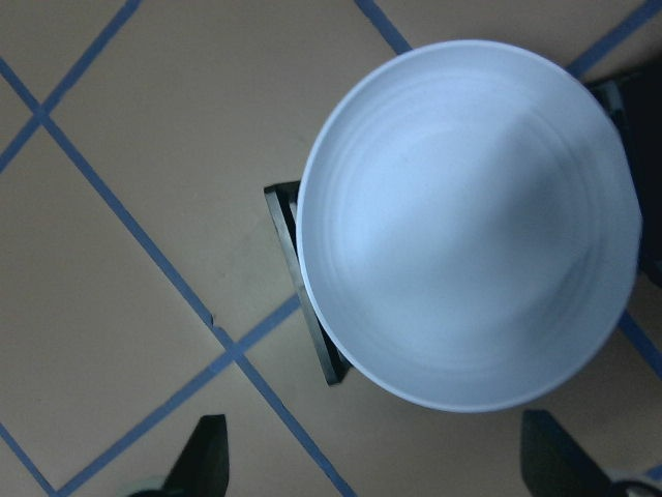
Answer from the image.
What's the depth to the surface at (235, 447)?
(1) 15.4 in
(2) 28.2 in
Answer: 1
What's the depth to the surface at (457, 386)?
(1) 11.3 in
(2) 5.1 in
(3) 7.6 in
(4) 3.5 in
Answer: 1
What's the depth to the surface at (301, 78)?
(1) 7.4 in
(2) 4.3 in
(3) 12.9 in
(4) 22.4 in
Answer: 3
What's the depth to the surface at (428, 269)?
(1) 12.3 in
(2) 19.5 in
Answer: 1
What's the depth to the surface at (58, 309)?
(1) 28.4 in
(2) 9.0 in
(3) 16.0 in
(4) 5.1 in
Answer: 3
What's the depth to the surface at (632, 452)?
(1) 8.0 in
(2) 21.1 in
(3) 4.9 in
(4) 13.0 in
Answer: 4
